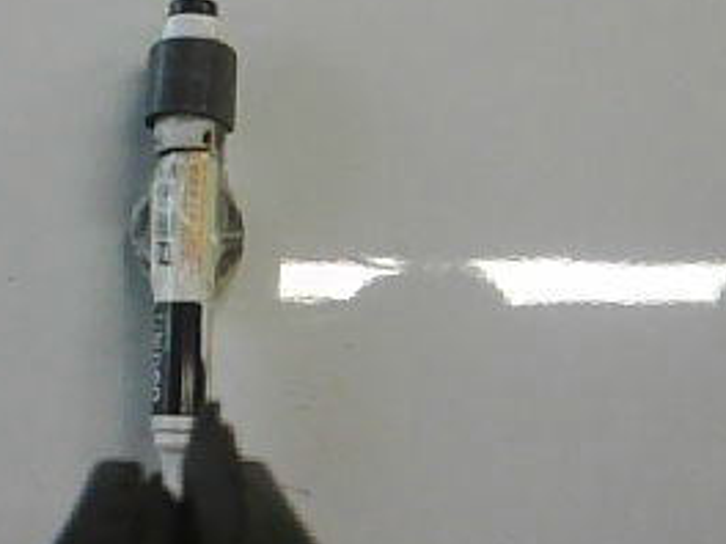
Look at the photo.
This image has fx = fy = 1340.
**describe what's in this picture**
a black and white marker with a dark grey ring around it sits against a shiny pale grey surface, with dark gripper fingers at its lower end and a bright strip of light reflected to the right.

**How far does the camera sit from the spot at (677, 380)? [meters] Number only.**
0.375

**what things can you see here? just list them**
a marker, a round clear holder behind it, a pale glossy surface, dark gripper fingers

